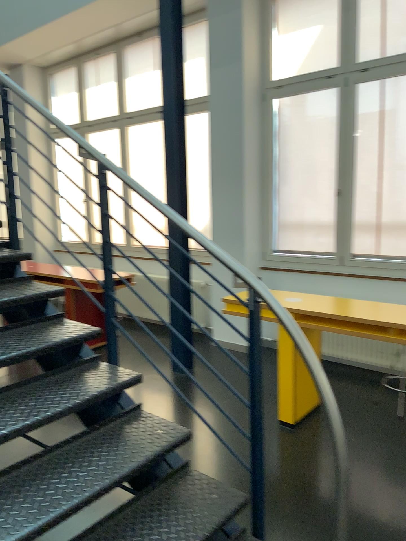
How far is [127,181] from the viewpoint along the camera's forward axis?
193cm

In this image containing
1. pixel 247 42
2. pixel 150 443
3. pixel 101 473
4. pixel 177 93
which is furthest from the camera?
pixel 247 42

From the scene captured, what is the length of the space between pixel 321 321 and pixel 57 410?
1.92 metres

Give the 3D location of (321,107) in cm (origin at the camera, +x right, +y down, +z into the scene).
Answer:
(118, -156, 447)

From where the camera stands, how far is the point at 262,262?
4.92 m

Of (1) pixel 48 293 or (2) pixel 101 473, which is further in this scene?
(1) pixel 48 293

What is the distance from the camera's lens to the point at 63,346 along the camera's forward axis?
2242 mm

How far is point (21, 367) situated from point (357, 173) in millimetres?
3524

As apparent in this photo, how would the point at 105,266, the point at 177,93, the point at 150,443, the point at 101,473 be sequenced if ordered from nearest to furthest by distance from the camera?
the point at 101,473 < the point at 150,443 < the point at 105,266 < the point at 177,93

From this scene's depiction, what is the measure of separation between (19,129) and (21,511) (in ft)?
7.04

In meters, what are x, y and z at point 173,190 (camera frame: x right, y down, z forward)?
(-0.26, -0.68, 4.11)

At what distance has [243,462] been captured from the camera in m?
2.83

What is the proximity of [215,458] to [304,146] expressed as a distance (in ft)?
10.6

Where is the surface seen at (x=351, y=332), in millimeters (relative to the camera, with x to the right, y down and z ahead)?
(988, 447, 2992)

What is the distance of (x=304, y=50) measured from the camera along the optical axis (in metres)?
4.50

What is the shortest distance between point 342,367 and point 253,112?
2708 millimetres

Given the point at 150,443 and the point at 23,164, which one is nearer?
the point at 150,443

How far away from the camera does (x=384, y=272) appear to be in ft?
13.7

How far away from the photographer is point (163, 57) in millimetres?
3988

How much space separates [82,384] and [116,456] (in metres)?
0.38

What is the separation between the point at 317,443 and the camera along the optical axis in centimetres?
303

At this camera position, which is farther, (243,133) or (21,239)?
(243,133)

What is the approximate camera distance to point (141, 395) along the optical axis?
3.80 metres
